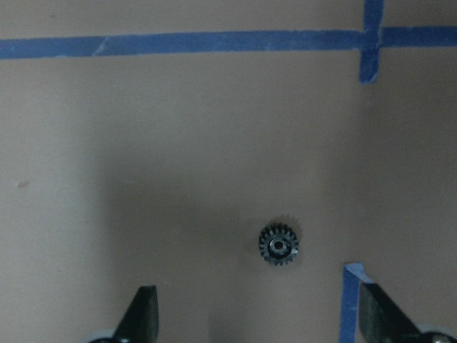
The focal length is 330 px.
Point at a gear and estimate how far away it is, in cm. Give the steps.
Pixel: (278, 242)
Opposite edges: (278, 223), (278, 264)
Span in the image = 264 − 223 = 41 px
True span ≈ 2.4 cm
Depth = focal length × true span / span in the image = 330 × 2.4 / 41 = 19.3 cm
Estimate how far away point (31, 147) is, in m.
0.185
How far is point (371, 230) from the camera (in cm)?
18.9
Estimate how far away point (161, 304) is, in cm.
20.2
